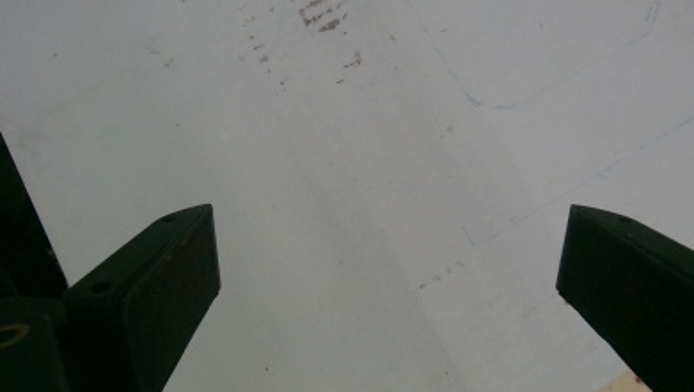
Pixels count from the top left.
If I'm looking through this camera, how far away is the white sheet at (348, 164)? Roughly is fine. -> 270 millimeters
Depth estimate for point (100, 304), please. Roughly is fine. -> 56 millimeters
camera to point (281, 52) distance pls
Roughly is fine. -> 280 millimeters
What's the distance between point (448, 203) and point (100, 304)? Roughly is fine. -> 237 millimeters
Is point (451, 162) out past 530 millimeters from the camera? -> No
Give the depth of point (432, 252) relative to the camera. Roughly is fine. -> 263 millimeters
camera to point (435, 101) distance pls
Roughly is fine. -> 278 millimeters
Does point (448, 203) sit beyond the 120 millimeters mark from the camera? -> Yes
